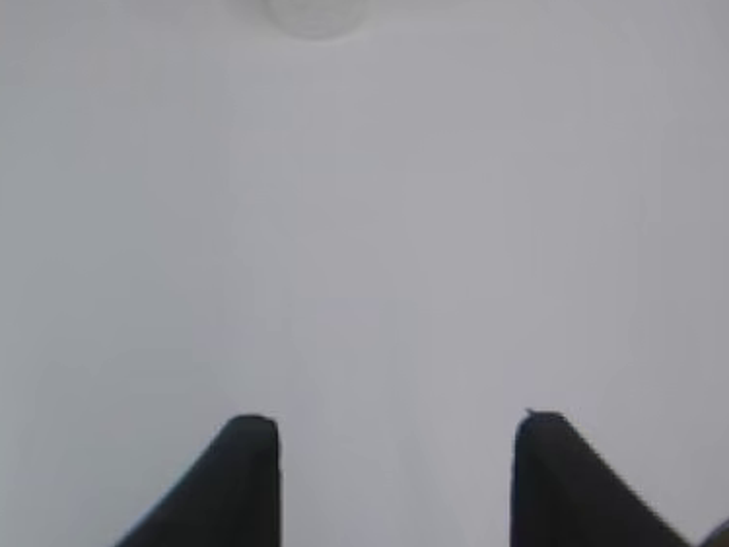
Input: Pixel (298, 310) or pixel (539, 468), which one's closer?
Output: pixel (539, 468)
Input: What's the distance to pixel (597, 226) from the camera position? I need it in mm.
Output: 409
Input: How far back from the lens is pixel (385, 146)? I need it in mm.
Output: 438
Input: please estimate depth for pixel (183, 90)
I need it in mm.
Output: 459
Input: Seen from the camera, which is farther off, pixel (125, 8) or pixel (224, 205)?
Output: pixel (125, 8)
